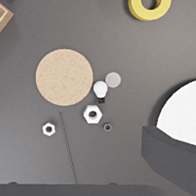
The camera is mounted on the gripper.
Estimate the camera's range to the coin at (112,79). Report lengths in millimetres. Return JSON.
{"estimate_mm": 414}
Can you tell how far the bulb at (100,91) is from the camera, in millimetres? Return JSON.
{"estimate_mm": 396}
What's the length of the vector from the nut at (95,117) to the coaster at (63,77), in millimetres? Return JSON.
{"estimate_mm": 87}
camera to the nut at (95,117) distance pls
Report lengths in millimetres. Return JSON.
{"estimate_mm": 419}
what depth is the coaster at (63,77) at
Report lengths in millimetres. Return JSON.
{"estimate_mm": 400}
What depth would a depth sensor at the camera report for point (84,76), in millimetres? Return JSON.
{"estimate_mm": 405}
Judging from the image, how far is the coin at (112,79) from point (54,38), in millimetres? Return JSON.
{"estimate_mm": 120}
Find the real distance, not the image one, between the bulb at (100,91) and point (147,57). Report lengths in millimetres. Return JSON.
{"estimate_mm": 98}
